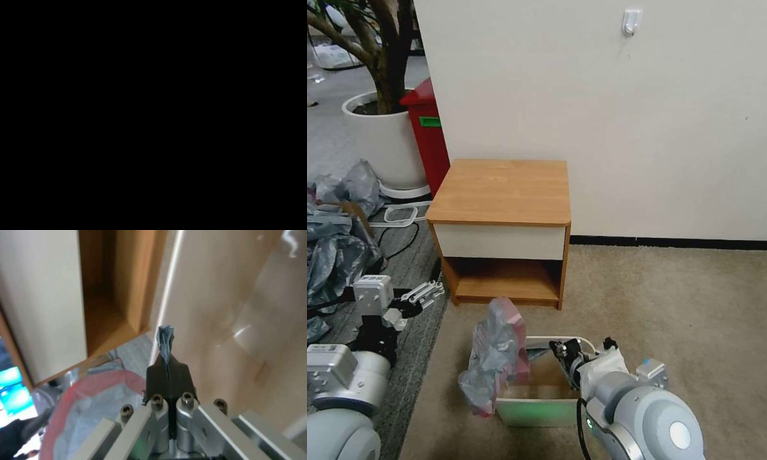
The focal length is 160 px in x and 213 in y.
> Could you estimate how far point (x=73, y=317) is from the camera? Tell me briefly.
Somewhere near 40.6 cm.
> Estimate depth: point (x=19, y=253). Tell me briefly.
Roughly 27.1 cm from the viewpoint.
> camera to point (x=35, y=323) distance pls
Tell me briefly.
The camera is 34.8 cm from point (x=35, y=323).
> depth of point (x=159, y=290)
Tell me briefly.
Roughly 56.6 cm from the viewpoint.
> Tell me the distance between the camera and point (x=116, y=332). Tell me briefly.
Around 60.1 cm.
> Is point (x=139, y=286) nearer the camera than point (x=85, y=275), or is it the reverse? Tell me briefly.
Point (x=139, y=286) is the nearer one.
> Could you tell me how far apart point (x=116, y=332) and point (x=139, y=286) really are? Tell me briefly.
I get 15.8 cm.
> Compute the norm of the vector from point (x=73, y=317) to point (x=19, y=253). Tell me briefly.
Close to 15.3 cm.
